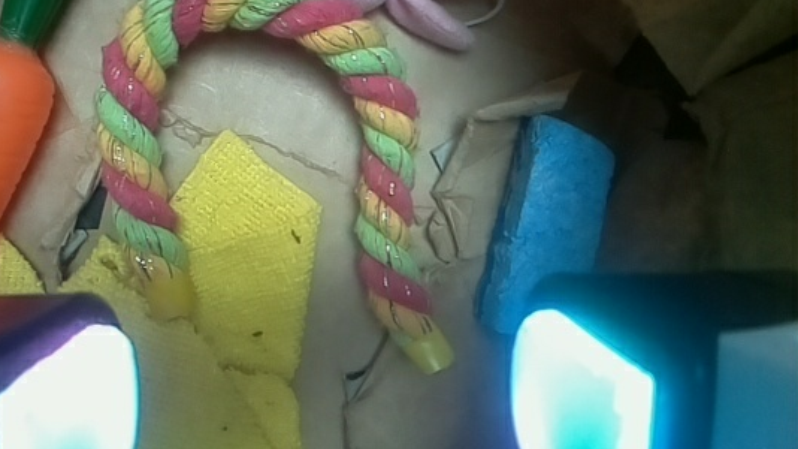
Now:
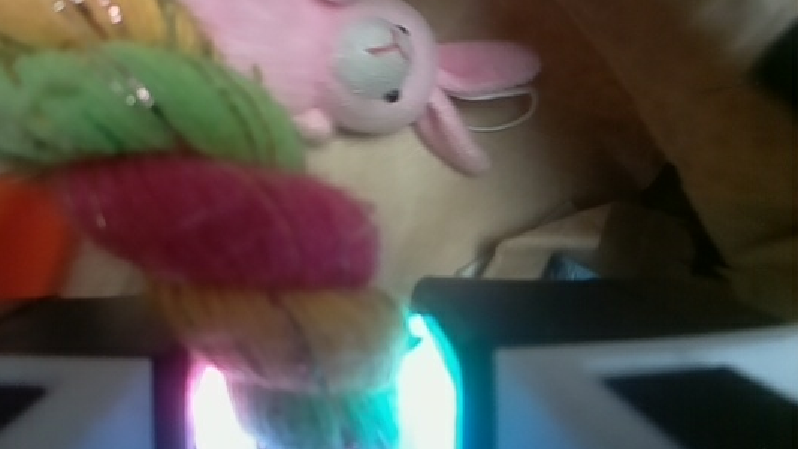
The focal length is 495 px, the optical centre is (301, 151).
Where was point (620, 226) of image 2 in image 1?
[590, 91]
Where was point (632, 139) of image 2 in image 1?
[602, 16]
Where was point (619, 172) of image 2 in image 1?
[591, 52]
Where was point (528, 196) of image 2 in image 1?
[501, 76]
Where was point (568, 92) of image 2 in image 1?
out of view
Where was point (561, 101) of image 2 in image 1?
out of view
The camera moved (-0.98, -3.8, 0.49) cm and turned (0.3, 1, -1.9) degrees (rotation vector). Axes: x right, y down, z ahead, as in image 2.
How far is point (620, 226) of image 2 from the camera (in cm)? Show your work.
Match in image 1: (590, 91)
Lens distortion: too large to triangulate
Estimated depth ≈ 14.6 cm
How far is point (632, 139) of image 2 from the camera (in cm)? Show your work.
Match in image 1: (602, 16)
Lens distortion: too large to triangulate
Estimated depth ≈ 16.1 cm
